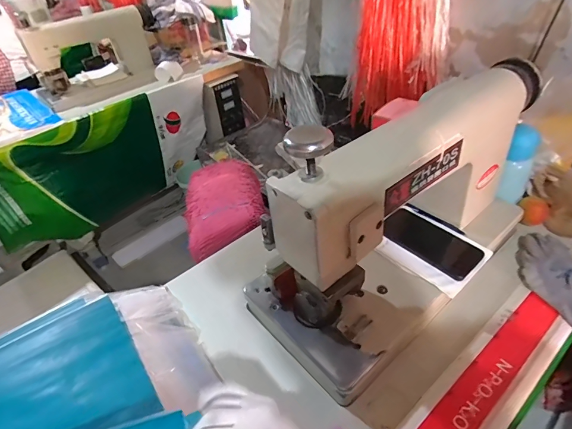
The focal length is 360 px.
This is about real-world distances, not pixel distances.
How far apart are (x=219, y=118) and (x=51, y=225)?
860mm

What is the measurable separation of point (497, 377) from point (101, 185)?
155.1 cm

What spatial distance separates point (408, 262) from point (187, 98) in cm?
132.1

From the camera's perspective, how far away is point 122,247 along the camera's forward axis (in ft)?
5.263

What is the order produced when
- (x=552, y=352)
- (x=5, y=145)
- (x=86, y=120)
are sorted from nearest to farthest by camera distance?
(x=552, y=352) → (x=5, y=145) → (x=86, y=120)

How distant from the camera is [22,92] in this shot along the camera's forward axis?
1.515m

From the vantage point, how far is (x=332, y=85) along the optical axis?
145.2cm

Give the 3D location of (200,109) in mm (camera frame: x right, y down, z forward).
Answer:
(-392, -485, 1676)

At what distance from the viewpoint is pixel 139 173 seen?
1645 millimetres

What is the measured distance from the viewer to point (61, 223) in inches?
61.15

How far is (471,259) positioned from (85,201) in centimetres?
150.3

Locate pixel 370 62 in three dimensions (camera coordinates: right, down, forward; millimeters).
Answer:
(255, -461, 1107)

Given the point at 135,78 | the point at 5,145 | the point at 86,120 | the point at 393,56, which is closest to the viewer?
the point at 393,56

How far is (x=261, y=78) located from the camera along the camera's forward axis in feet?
6.001

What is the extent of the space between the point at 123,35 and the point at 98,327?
4.566 ft

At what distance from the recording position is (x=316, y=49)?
1.480 metres

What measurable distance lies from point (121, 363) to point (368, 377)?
33.5 centimetres

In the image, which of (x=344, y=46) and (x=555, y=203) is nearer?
(x=555, y=203)

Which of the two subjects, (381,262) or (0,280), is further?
(0,280)

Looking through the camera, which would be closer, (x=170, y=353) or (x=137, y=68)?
(x=170, y=353)

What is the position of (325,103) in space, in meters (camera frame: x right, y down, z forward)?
(0.168, -0.470, 1.545)

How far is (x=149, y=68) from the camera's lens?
1.580 m

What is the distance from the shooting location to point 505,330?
1.811ft
